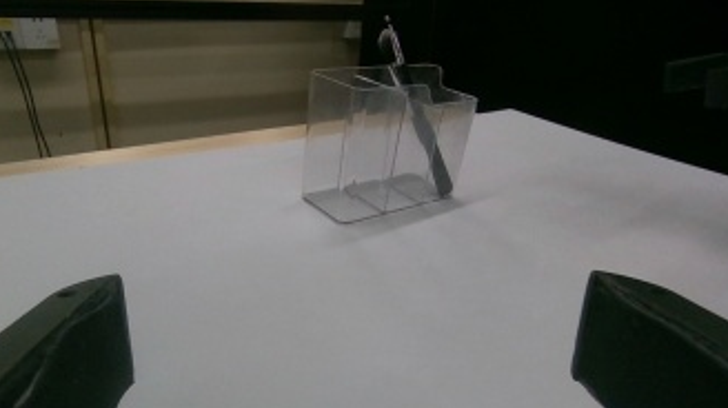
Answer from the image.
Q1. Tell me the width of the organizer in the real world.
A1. around 12.9 centimeters

